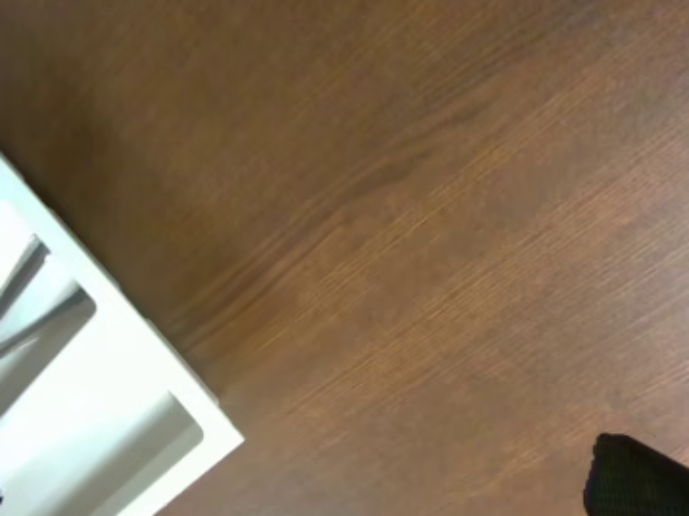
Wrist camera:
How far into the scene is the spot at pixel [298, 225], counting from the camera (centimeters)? ~38.7 cm
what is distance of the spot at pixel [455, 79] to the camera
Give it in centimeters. ~35.4 cm
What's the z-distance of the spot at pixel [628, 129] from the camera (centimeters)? ~34.3 cm
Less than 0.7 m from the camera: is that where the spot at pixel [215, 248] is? yes
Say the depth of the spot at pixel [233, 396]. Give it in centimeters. ~41.8 cm
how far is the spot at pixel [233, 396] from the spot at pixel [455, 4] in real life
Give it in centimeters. ~27.9 cm
